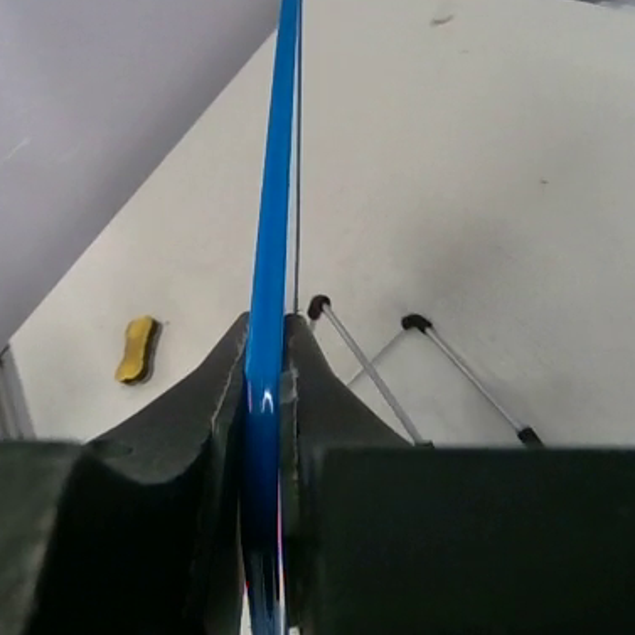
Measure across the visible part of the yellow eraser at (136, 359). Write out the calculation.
Real size ≈ 7.2 cm
Edges: (131, 383), (146, 317)
Size in pixels = sqrt((146 - 131)^2 + (383 - 317)^2) = 68 px
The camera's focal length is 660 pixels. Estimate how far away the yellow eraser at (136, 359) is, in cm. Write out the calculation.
Distance from the camera = focal length * real size / size in pixels = 660 * 7.2 / 68 = 69.9 cm
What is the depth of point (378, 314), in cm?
55.4
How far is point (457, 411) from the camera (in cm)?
46.8
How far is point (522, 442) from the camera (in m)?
0.43
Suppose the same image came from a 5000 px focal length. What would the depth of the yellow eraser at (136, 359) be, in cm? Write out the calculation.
Distance from the camera = focal length * real size / size in pixels = 5000 * 7.2 / 68 = 529.4 cm
